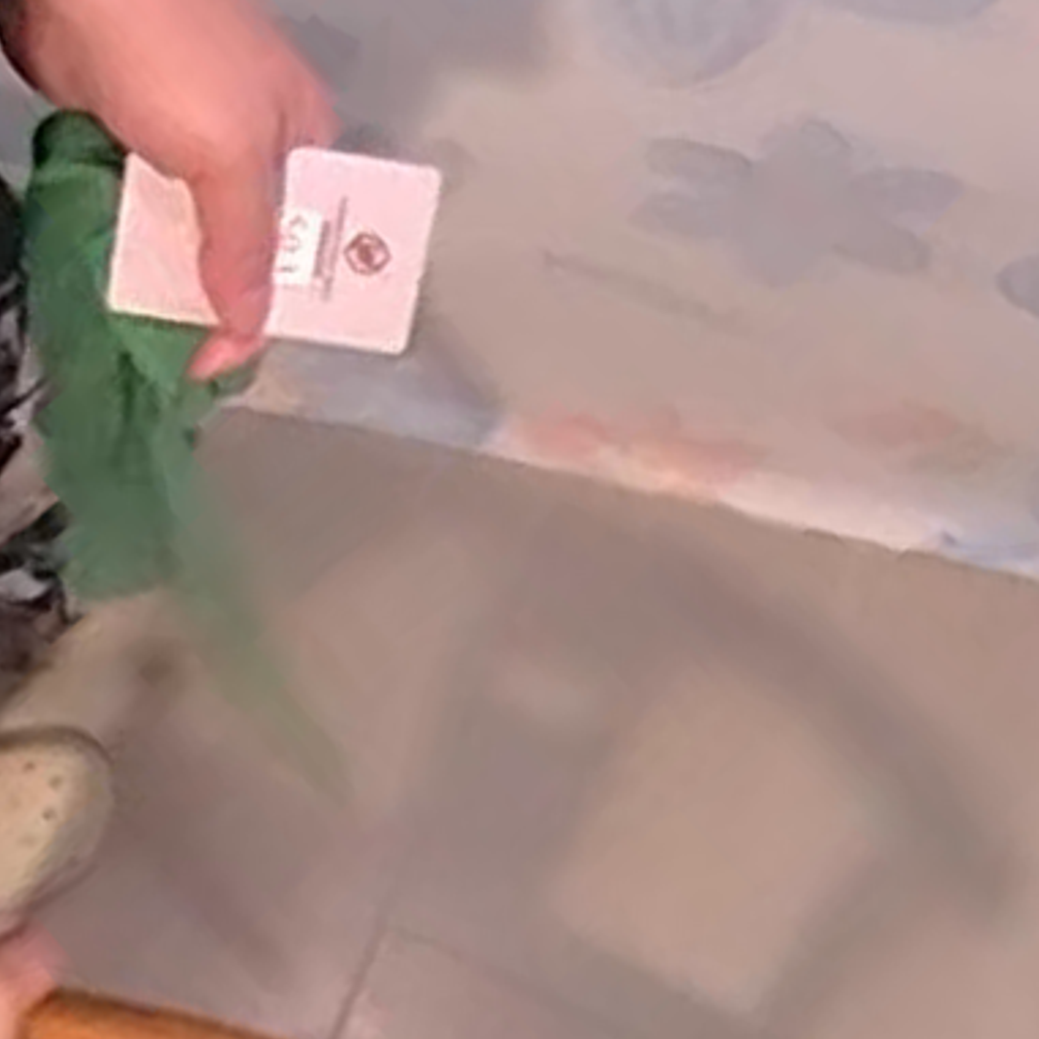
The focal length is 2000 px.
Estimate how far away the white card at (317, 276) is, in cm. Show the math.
Edge pixels: (115, 214), (426, 263)
Physical span ~ 8.2 cm
Apparent span = sqrt((426 - 115)**2 + (263 - 214)**2) = 315 px
Distance = focal length * physical span / apparent span = 2000 * 8.2 / 315 = 52.1 cm
